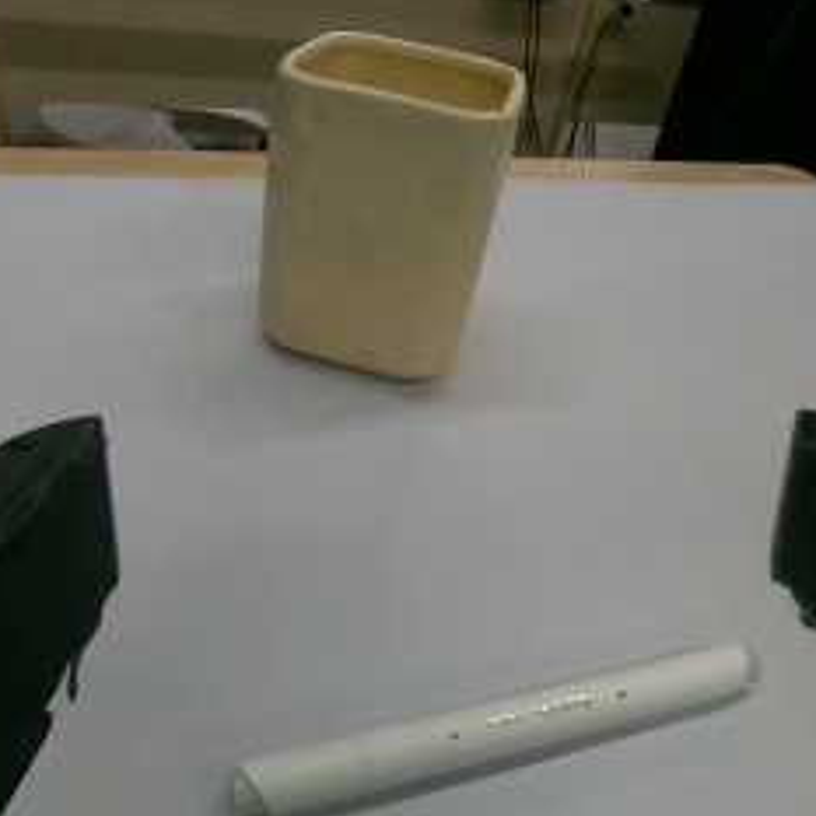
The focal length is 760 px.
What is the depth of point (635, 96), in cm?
172.7
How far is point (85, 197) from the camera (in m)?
0.40
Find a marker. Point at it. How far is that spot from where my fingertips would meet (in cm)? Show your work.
Where the fingertips would meet: pixel (426, 453), depth ≈ 11.4 cm
Marker: pixel (306, 779), depth ≈ 16.8 cm
Forward = object depth - fingertip depth = 16.8 - 11.4 = 5.4 cm
Right of the fingertips ≈ -2.2 cm
Down from the fingertips ≈ 7.6 cm
Straight-line distance = sqrt(forward^2 + right^2 + down^2) = sqrt(5.4^2 + (-2.2)^2 + 7.6^2) = 9.6 cm
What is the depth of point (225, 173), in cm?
49.8
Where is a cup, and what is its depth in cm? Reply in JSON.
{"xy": [393, 113], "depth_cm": 24.0}
